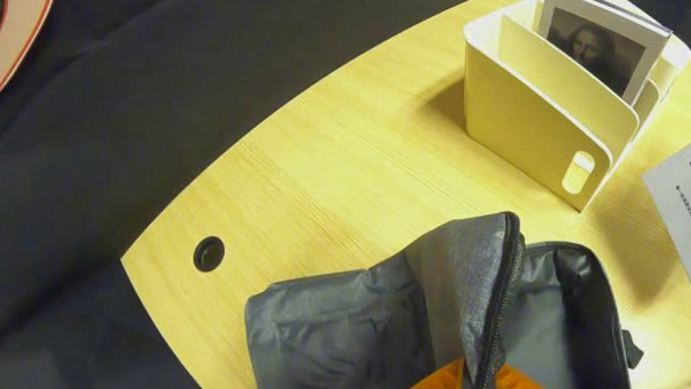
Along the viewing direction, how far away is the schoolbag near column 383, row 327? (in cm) ~36.6 cm
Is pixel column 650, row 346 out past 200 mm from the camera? Yes
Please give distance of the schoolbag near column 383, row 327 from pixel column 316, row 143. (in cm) ~35.4 cm
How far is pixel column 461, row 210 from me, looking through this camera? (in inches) ~18.1 in
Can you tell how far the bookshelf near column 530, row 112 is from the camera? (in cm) ~37.0 cm
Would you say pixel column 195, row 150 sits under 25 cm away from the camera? No
